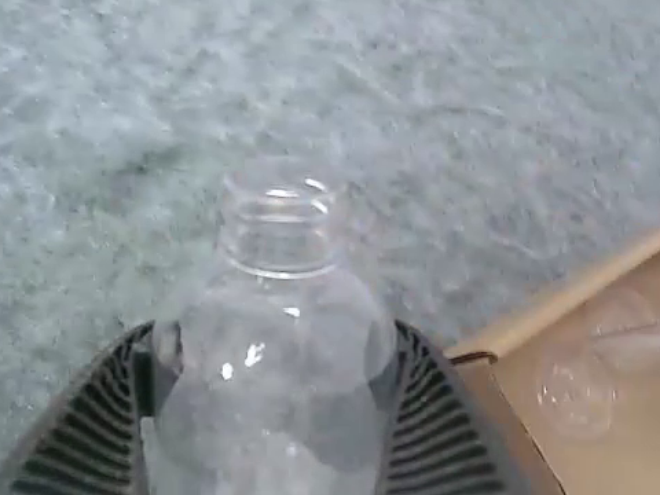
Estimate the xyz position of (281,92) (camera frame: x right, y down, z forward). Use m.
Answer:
(-0.023, -0.074, 0.294)

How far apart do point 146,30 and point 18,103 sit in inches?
2.62

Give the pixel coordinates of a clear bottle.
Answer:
(271, 360)

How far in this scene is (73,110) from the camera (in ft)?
0.854

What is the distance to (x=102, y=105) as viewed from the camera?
0.265 metres

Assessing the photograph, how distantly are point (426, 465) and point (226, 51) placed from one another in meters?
0.244

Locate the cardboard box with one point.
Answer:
(576, 301)

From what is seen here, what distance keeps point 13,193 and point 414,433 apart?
8.18 inches

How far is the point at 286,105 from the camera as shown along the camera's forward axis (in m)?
0.293

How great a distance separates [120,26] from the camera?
0.279 meters

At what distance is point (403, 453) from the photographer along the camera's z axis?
9.4 centimetres

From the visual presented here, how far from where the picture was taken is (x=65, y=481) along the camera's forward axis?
0.279ft

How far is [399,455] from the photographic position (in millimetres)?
94

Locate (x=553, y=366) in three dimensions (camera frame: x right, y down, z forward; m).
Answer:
(0.093, 0.050, 0.265)

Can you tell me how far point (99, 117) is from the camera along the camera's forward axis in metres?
0.263

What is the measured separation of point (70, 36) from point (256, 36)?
85 millimetres
